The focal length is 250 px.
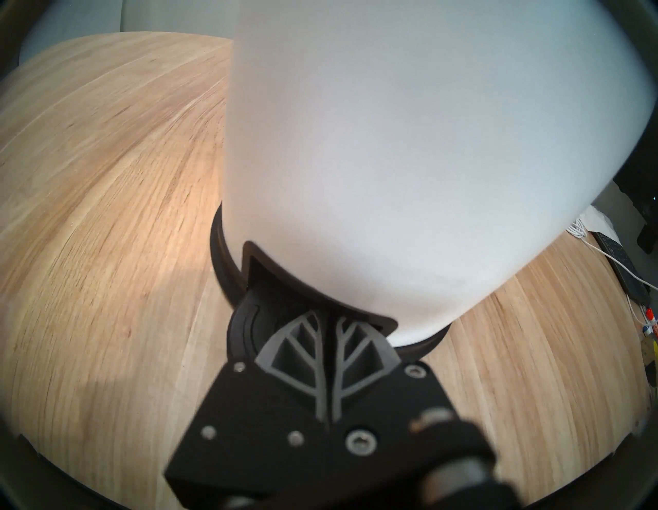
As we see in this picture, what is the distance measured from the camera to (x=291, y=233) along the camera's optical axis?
83 millimetres

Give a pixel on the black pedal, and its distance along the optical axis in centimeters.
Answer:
(249, 317), 10.2 centimeters

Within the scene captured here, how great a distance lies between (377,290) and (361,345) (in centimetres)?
2.0

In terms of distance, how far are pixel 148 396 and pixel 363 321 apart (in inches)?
3.78

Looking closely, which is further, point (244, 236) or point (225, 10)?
point (225, 10)

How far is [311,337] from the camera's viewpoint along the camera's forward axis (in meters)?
0.09

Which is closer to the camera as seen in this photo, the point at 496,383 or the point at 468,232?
the point at 468,232

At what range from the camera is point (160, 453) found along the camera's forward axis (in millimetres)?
79

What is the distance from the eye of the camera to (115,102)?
229 mm

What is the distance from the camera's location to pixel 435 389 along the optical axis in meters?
0.06

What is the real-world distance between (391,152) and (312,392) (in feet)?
0.21

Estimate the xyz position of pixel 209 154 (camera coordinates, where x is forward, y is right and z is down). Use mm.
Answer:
(210, -102, -83)

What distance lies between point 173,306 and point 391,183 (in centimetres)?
12.0

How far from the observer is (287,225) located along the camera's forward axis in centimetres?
8.2

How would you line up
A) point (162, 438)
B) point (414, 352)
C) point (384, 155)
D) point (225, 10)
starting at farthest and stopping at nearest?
point (225, 10) → point (414, 352) → point (162, 438) → point (384, 155)

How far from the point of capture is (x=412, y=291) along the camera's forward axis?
8.4 centimetres

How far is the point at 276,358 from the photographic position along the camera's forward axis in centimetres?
7.8

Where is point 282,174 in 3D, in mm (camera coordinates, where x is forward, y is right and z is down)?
(72, -12, -22)
